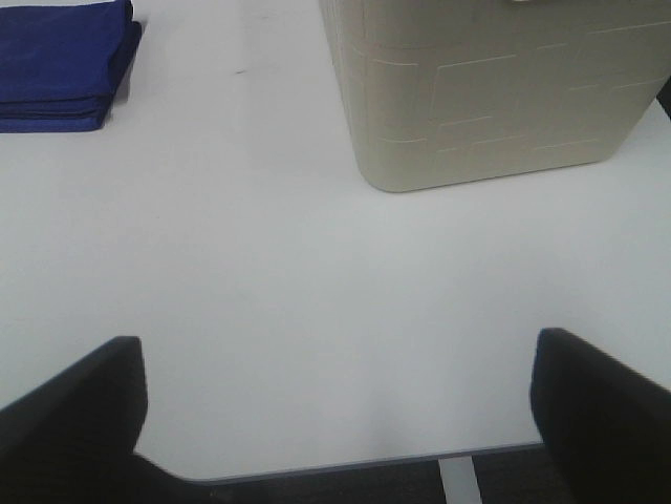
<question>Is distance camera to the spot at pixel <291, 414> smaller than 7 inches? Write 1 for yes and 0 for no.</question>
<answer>0</answer>
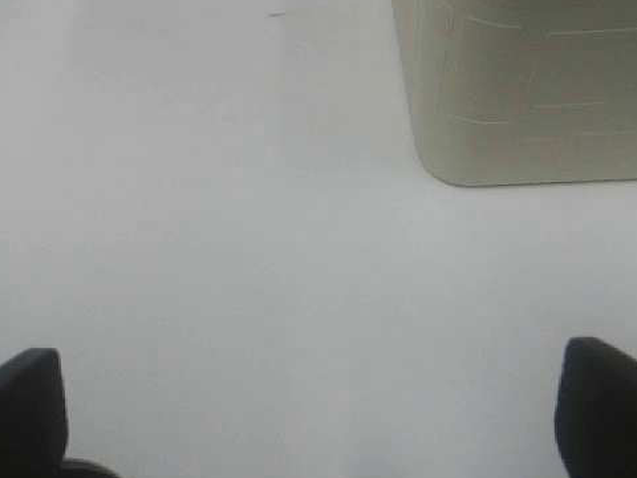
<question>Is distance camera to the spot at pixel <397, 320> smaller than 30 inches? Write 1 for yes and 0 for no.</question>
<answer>1</answer>
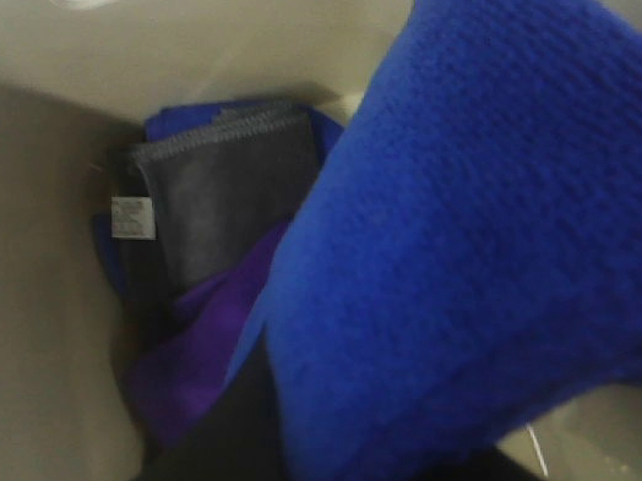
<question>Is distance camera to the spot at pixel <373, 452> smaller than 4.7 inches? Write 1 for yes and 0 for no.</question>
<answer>1</answer>
